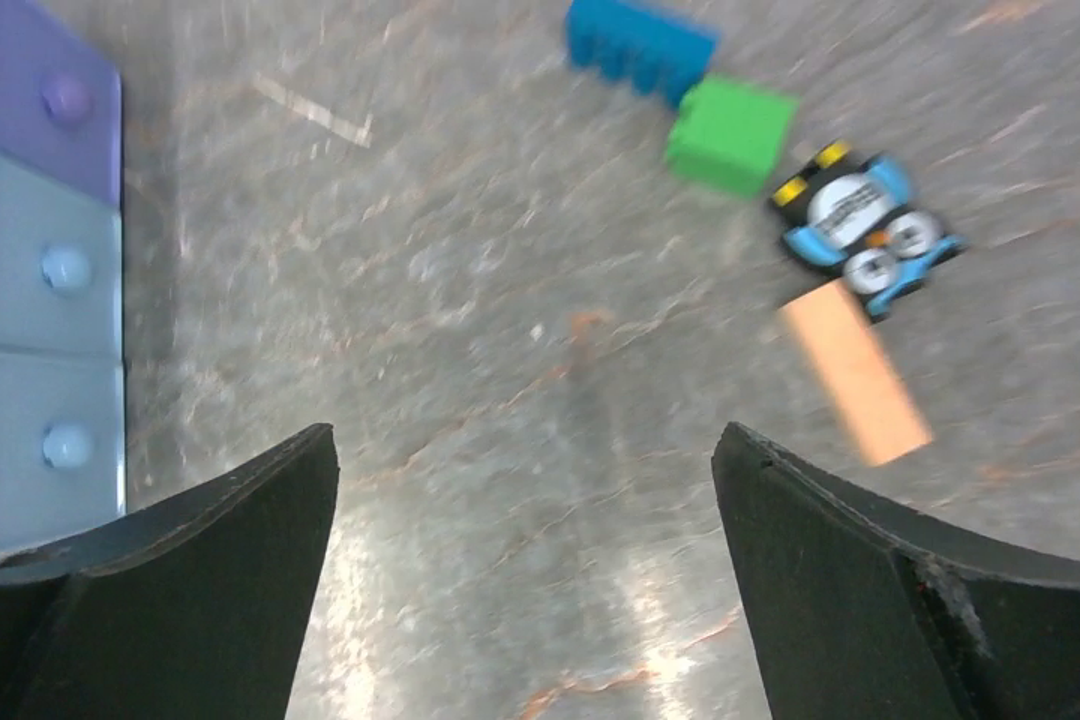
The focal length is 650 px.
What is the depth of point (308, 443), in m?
0.13
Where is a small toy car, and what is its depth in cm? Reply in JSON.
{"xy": [864, 225], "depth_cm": 27.6}
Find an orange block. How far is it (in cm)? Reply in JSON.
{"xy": [855, 372], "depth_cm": 27.1}
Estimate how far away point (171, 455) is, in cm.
30.0
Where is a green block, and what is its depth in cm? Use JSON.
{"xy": [729, 135], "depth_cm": 27.5}
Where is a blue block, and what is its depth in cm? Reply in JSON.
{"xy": [638, 42], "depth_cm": 27.5}
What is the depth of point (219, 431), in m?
0.30
